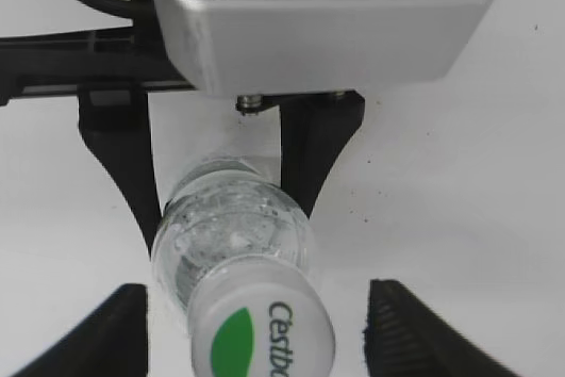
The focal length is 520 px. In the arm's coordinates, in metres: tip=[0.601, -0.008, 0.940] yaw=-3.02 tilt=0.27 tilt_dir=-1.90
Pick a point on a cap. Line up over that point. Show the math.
Cap: at (262, 344)
Where the gripper would land: (261, 321)
Gap right in the image ~ -0.001 m
Gap up in the image ~ 0.000 m
Image right, in the arm's axes = (cos(yaw), sin(yaw)) = (cos(-3.02), sin(-3.02)) = (-0.993, -0.121)
Image up, in the arm's axes = (-sin(yaw), cos(yaw)) = (0.121, -0.993)
Move = gap right * image right + gap up * image up = -0.001 * (-0.993, -0.121) + 0.000 * (0.121, -0.993) = (0.001, 0.000) m
Goal = tip + move = (0.601, -0.008) + (0.001, 0.000) = (0.602, -0.008) m
Distance to move = sqrt(0.001**2 + 0.000**2) = 0.001 m
Already lined up (within 0.02 m)? 0.001 < 0.02, so yes
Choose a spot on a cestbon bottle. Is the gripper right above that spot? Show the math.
Cestbon bottle: at (233, 232)
Where the gripper would land: (261, 321)
Gap right in the image ~ -0.003 m
Gap up in the image ~ 0.012 m
Image right, in the arm's axes = (cos(yaw), sin(yaw)) = (cos(-3.02), sin(-3.02)) = (-0.993, -0.121)
Image up, in the arm's axes = (-sin(yaw), cos(yaw)) = (0.121, -0.993)
Move = gap right * image right + gap up * image up = -0.003 * (-0.993, -0.121) + 0.012 * (0.121, -0.993) = (0.004, -0.012) m
Goal = tip + move = (0.601, -0.008) + (0.004, -0.012) = (0.605, -0.020) m
Distance to move = sqrt(0.004**2 + (-0.012)**2) = 0.013 m
Lined up (within 0.02 m)? 0.013 < 0.02, so yes
